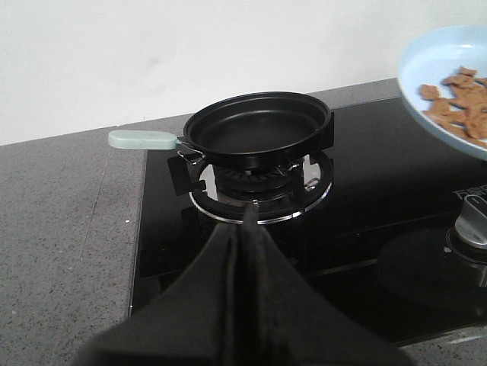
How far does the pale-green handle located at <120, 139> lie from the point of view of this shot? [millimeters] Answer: approx. 344 millimetres
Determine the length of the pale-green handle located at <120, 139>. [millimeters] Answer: approx. 63 millimetres
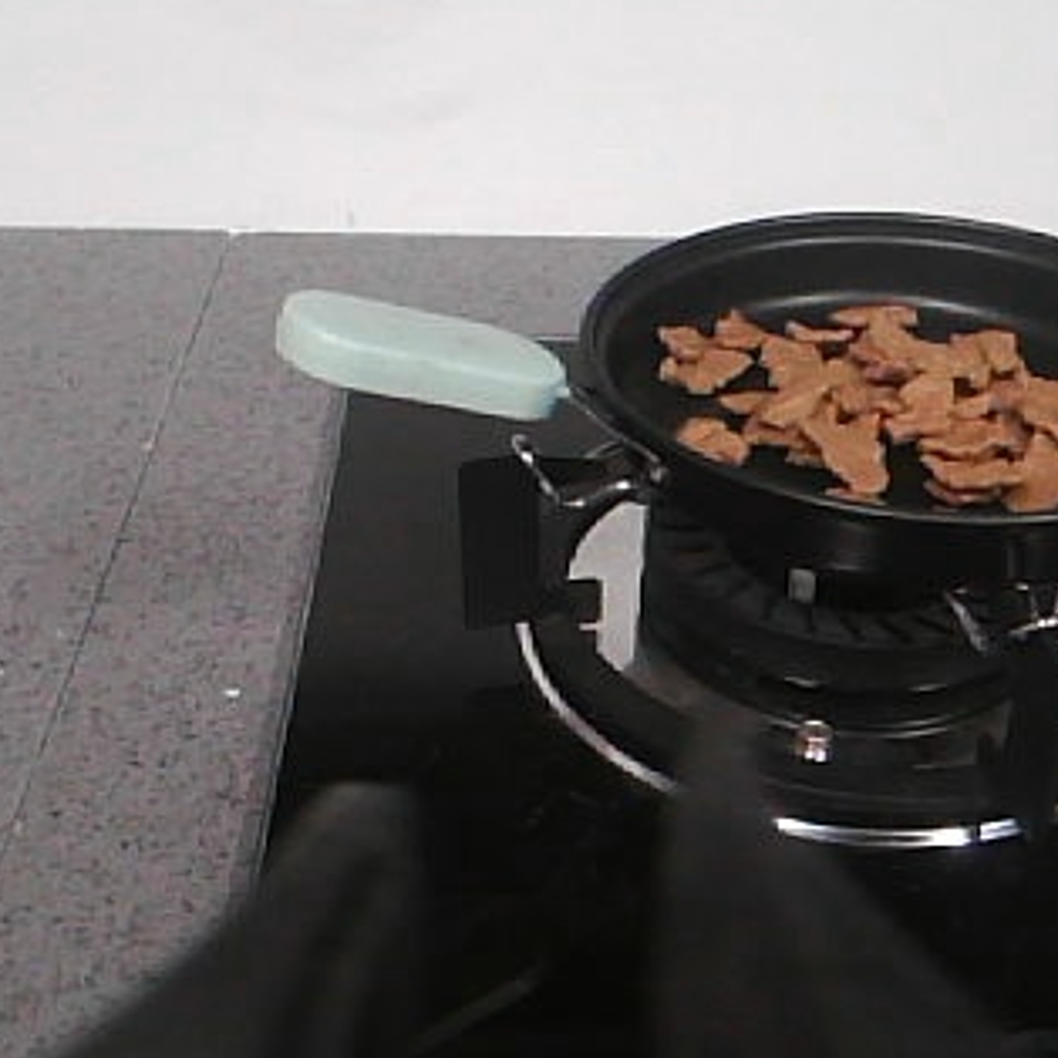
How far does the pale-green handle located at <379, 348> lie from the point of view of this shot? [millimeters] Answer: approx. 340 millimetres
